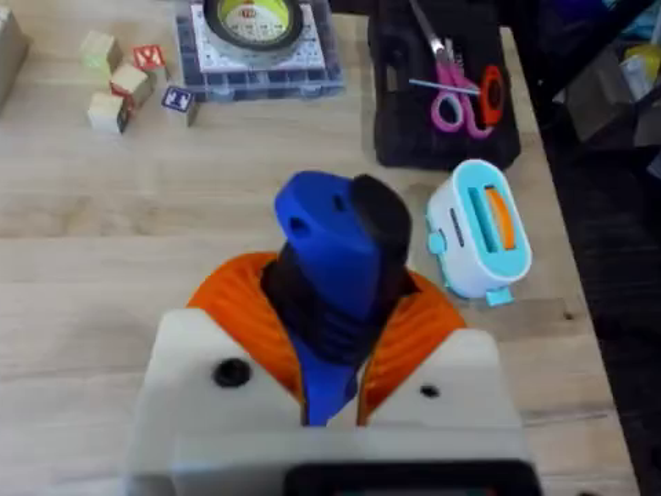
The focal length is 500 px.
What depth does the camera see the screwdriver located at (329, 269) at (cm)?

17.2 cm

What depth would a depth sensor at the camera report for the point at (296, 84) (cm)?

59.2 cm

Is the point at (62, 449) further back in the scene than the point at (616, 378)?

no

